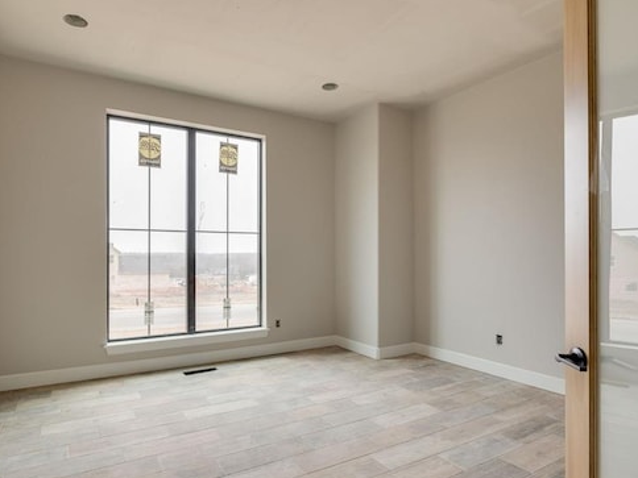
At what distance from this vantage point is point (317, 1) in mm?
2791

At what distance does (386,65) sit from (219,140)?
206 centimetres

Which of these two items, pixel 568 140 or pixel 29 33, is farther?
pixel 29 33

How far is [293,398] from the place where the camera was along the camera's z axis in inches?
128

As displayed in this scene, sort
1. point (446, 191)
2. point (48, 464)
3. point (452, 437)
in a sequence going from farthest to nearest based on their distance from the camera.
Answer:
point (446, 191) → point (452, 437) → point (48, 464)

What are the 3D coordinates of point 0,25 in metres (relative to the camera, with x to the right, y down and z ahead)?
(-2.47, -1.66, 2.84)

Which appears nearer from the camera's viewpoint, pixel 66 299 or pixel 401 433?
pixel 401 433

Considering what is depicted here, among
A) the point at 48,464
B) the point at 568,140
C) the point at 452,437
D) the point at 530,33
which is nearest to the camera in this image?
the point at 568,140

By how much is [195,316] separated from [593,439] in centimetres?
380

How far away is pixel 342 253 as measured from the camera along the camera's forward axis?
5.21 metres

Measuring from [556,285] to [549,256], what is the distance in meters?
0.26

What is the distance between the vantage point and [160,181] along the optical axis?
4.17 metres

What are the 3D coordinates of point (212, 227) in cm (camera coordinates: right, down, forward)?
(-128, -14, 452)

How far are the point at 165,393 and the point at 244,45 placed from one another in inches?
122

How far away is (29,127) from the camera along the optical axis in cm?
334

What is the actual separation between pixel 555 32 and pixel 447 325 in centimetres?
290

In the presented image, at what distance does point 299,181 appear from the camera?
198 inches

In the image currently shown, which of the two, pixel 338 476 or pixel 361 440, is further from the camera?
pixel 361 440

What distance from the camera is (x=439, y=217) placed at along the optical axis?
4.64 metres

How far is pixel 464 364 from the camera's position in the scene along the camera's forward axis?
4285mm

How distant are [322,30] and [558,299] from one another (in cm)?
305

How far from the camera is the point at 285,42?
3300 millimetres

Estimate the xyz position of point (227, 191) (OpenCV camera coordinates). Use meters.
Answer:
(-1.13, -0.57, 4.66)
